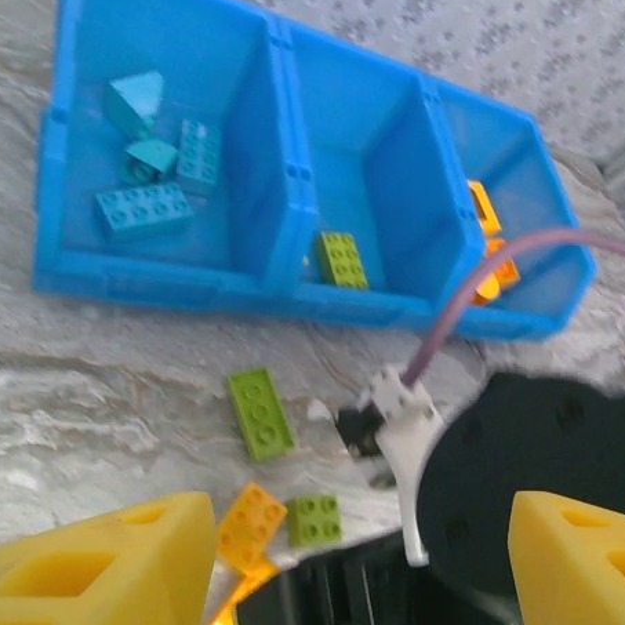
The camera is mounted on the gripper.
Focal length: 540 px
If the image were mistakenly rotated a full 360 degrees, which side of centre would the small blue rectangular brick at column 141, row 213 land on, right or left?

left

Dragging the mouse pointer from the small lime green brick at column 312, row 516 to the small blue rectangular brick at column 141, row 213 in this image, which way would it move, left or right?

left

